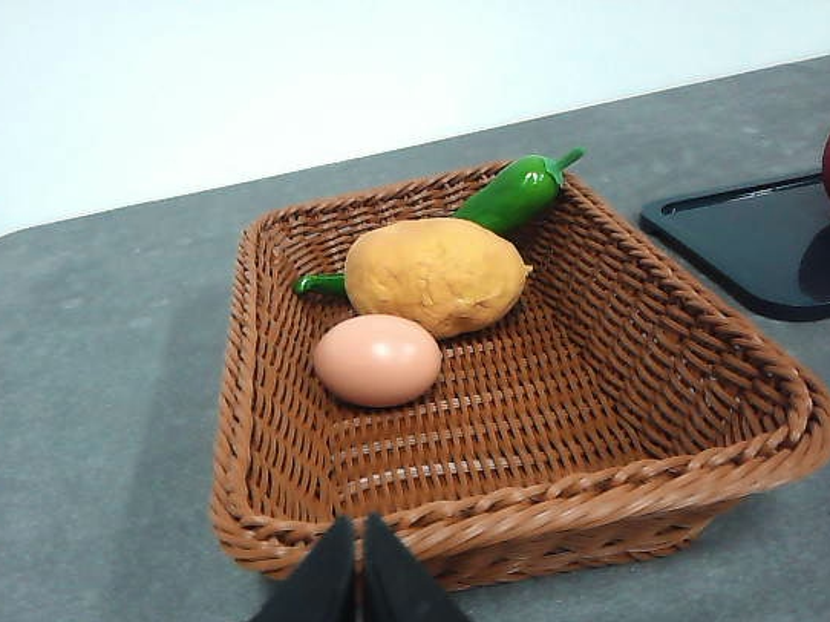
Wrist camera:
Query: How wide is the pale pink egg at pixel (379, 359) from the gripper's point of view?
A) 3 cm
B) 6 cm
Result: B
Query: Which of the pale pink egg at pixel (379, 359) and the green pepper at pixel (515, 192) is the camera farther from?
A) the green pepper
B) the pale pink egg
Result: A
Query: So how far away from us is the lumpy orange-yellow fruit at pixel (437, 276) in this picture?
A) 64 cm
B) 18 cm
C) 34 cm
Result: C
